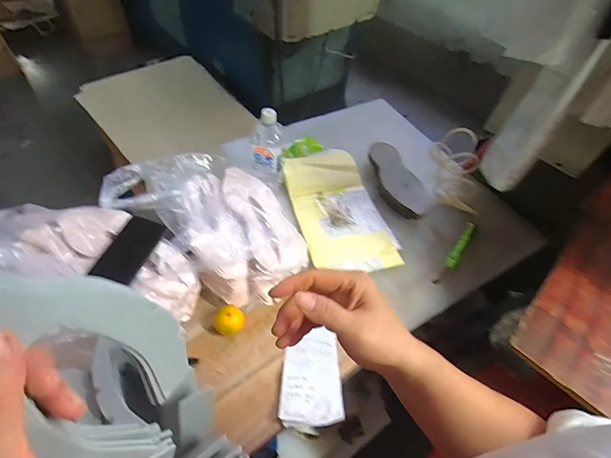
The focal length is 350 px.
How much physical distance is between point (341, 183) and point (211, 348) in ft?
1.64

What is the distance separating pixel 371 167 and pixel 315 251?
1.041 ft

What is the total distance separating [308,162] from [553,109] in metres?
0.53

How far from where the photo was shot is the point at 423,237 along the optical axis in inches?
32.79

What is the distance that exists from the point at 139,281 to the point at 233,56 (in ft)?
4.22

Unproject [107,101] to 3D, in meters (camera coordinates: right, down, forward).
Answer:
(-0.900, -0.579, 1.593)

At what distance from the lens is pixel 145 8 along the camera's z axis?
2.00 m

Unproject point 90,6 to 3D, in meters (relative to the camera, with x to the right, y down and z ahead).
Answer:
(-1.231, -1.272, 2.009)

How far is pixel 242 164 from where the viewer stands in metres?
0.93

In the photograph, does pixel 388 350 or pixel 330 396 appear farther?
pixel 330 396

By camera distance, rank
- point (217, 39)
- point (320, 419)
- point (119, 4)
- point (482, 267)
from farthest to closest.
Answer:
1. point (119, 4)
2. point (217, 39)
3. point (482, 267)
4. point (320, 419)

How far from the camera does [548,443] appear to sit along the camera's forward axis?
243mm

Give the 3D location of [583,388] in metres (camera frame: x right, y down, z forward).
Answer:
(0.371, 0.214, 0.469)

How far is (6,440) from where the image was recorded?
134 millimetres

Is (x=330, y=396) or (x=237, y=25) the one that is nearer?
(x=330, y=396)

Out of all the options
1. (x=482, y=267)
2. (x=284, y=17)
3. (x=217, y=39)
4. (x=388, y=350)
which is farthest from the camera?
(x=217, y=39)

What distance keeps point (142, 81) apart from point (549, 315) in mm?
1731

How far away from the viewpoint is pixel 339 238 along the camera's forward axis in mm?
818

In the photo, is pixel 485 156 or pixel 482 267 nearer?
pixel 485 156

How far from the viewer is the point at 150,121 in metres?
1.68

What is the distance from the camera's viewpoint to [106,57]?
2267 millimetres

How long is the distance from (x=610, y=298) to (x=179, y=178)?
2.585 ft

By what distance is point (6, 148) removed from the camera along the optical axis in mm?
1674
